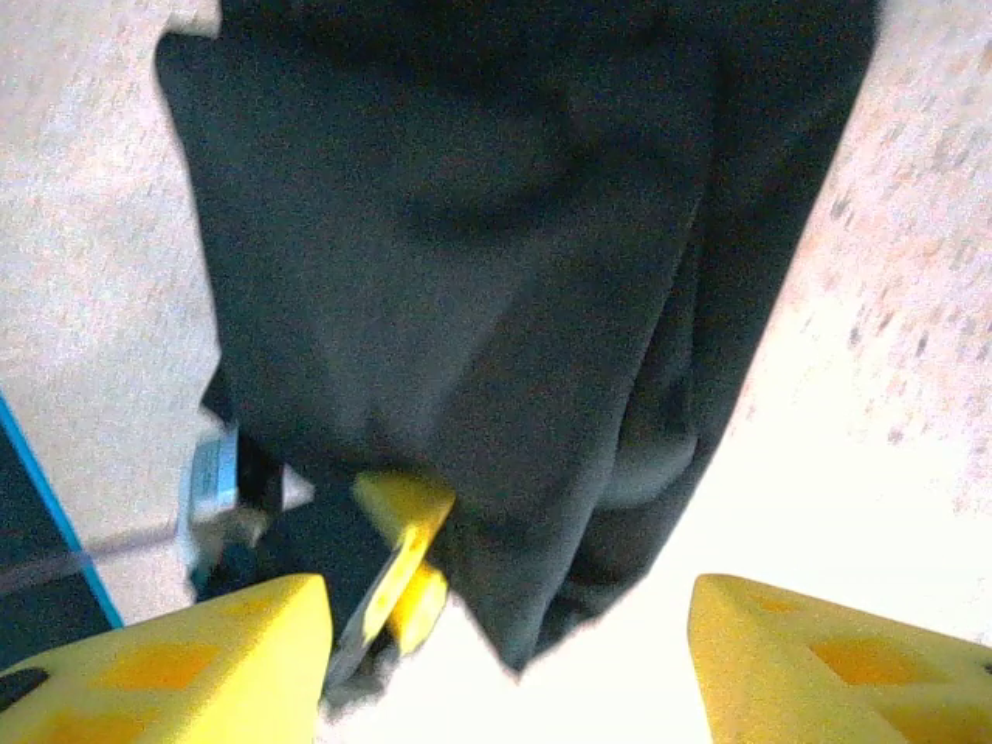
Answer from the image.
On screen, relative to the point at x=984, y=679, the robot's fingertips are higher.
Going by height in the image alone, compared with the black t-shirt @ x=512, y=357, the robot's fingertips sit lower.
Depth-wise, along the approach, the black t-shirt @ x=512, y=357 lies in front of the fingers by 11.2 cm.
